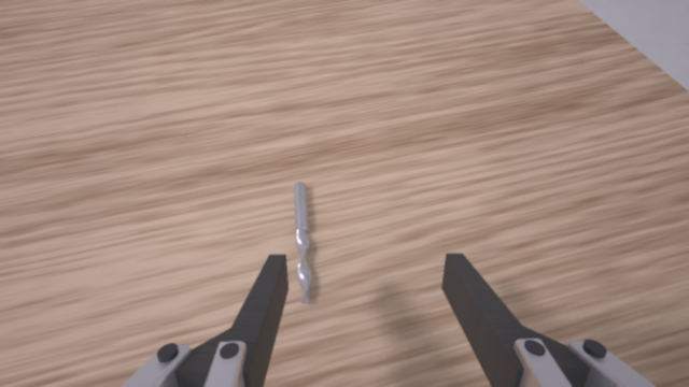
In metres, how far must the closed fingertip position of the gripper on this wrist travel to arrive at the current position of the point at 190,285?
0.126

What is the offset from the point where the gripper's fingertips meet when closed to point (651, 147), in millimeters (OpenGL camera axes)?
(234, 69, -112)

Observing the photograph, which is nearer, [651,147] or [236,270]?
[236,270]

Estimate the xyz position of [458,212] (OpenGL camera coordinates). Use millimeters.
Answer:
(80, -13, -211)

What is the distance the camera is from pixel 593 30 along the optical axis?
0.316 meters

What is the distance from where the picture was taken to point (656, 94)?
26.7 cm

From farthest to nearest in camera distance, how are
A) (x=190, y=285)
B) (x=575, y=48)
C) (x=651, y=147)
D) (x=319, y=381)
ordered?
(x=575, y=48), (x=651, y=147), (x=190, y=285), (x=319, y=381)

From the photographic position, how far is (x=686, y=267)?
7.41 inches

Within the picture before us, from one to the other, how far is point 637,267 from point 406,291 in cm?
14.8

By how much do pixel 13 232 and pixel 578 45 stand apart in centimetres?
51.0

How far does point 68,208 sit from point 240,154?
12.7 cm

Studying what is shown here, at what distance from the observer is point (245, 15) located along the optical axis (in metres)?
0.344

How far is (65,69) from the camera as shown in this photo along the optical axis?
30.1 centimetres

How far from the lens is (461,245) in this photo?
198 millimetres

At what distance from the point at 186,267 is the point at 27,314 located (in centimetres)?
9.4

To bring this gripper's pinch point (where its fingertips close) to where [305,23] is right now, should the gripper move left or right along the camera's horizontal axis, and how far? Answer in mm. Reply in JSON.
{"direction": "left", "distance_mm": 53}

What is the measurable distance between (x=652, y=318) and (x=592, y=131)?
14.5cm

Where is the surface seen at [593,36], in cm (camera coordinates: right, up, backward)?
(25.9, 16.4, -31.2)

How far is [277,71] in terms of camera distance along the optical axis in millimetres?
293

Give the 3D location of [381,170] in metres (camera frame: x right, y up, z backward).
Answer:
(0.029, 0.018, -0.230)

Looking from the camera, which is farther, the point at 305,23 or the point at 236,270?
the point at 305,23

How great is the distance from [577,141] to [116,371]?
0.351 m

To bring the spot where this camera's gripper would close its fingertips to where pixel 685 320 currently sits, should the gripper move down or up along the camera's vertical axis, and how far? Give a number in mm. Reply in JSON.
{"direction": "down", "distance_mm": 41}

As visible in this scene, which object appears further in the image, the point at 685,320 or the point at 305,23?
the point at 305,23

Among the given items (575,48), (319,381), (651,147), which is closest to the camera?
(319,381)

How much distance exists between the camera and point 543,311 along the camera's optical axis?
6.96 inches

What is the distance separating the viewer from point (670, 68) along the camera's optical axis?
143.7cm
